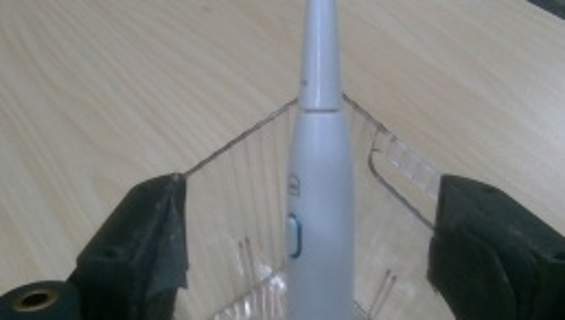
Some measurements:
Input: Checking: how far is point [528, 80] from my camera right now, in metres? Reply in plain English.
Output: Point [528, 80] has a depth from the camera of 0.340 m.
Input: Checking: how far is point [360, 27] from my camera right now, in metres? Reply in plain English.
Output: Point [360, 27] has a depth from the camera of 0.375 m.
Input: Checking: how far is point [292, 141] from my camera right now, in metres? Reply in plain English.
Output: Point [292, 141] has a depth from the camera of 0.165 m.
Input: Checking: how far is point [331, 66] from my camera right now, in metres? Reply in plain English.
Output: Point [331, 66] has a depth from the camera of 0.159 m.
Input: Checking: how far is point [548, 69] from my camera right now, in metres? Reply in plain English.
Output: Point [548, 69] has a depth from the camera of 0.346 m.
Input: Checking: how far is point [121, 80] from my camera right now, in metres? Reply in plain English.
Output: Point [121, 80] has a depth from the camera of 0.341 m.
